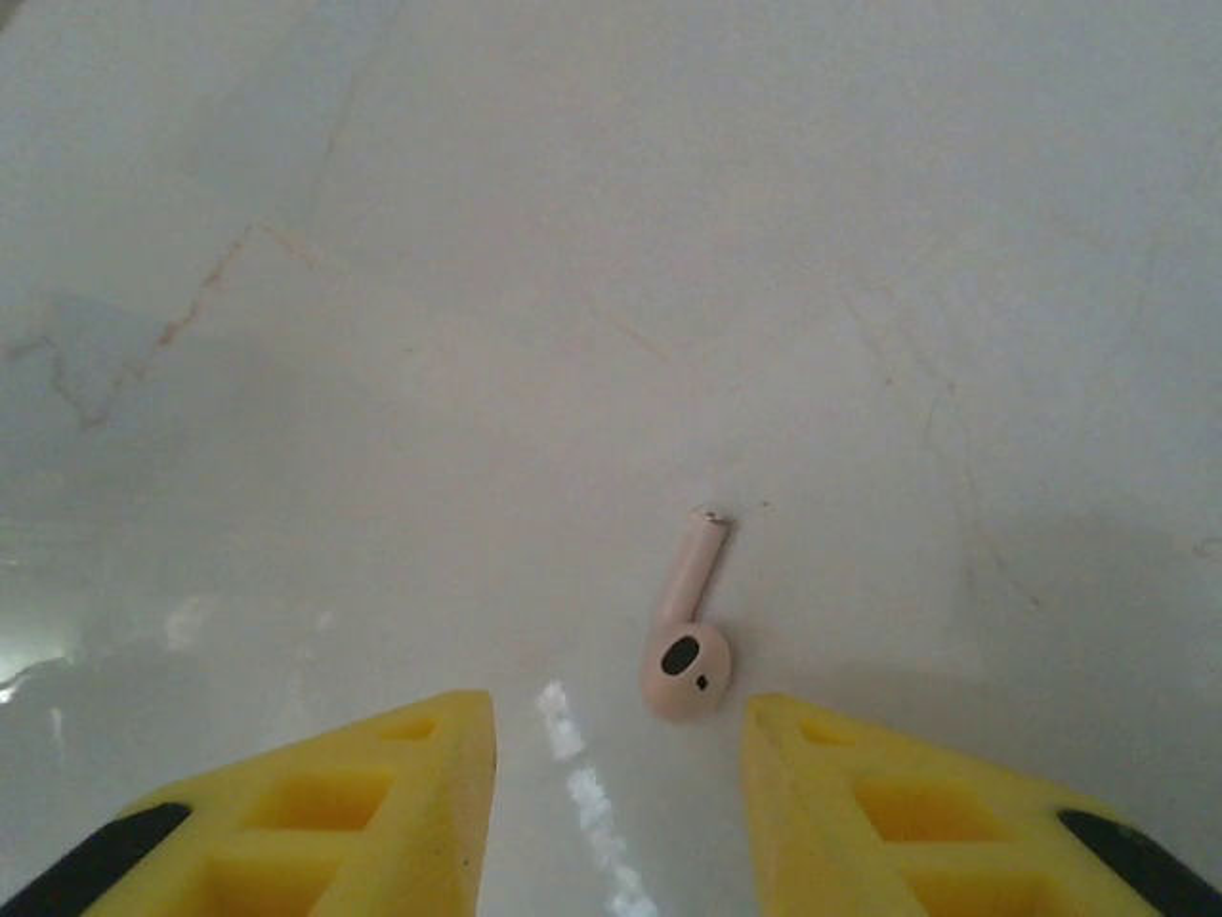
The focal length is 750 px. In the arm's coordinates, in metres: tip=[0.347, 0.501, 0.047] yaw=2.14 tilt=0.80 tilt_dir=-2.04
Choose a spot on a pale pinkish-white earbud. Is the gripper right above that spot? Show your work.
Pale pinkish-white earbud: at (684, 669)
Going straight down, the gripper lands at: (667, 712)
Error right in the picture: about 0.004 m
Error up in the picture: about 0.006 m
Picture right, in the arm's axes = (cos(yaw), sin(yaw)) = (cos(2.14), sin(2.14)) = (-0.539, 0.842)
Picture up, in the arm's axes = (-sin(yaw), cos(yaw)) = (-0.842, -0.539)
Move = error right * picture right + error up * picture up = 0.004 * (-0.539, 0.842) + 0.006 * (-0.842, -0.539) = (-0.007, 0.000) m
Goal = tip + move = (0.347, 0.501) + (-0.007, 0.000) = (0.340, 0.501) m
Length of the move = sqrt((-0.007)^2 + 0.000^2) = 0.007 m
Lined up (within 0.02 m)? 0.007 < 0.02, so yes
